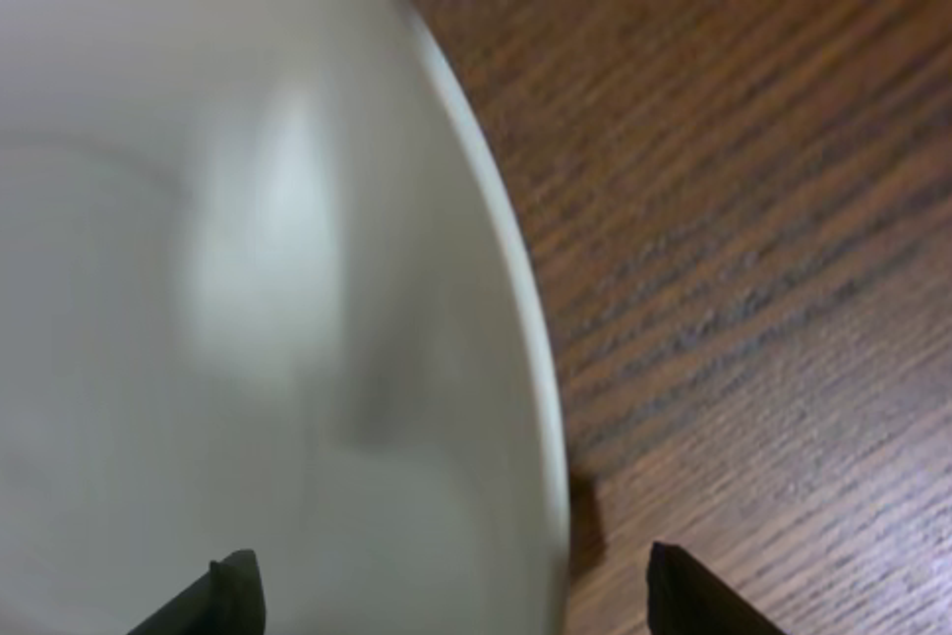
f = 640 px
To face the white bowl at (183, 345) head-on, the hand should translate 5 centimeters to the left and 2 centimeters up.
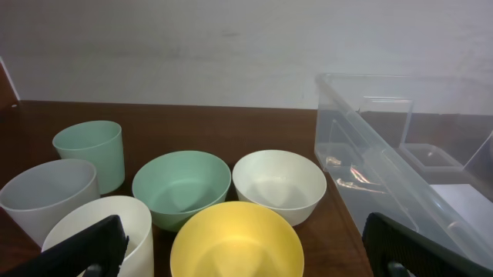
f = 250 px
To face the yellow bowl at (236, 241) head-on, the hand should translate 1 centimeter to the left and 16 centimeters down.
